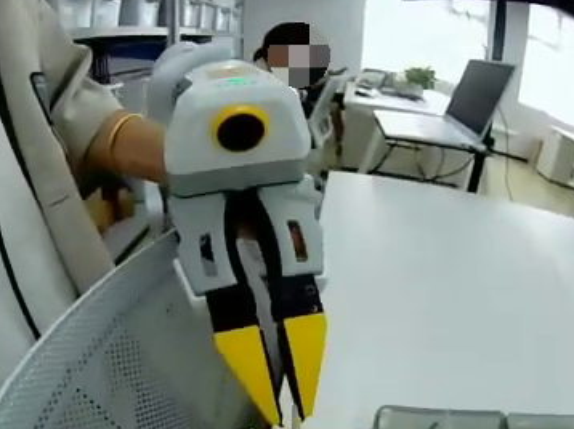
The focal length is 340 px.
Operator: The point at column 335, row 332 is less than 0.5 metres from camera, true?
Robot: yep
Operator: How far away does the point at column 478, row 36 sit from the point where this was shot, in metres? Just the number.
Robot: 3.676
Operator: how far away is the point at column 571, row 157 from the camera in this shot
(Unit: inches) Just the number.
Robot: 128.8
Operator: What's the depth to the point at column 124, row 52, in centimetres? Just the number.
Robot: 201.5
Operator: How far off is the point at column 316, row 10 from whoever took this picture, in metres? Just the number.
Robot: 4.111
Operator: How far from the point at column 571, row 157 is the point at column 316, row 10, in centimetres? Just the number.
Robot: 389.0
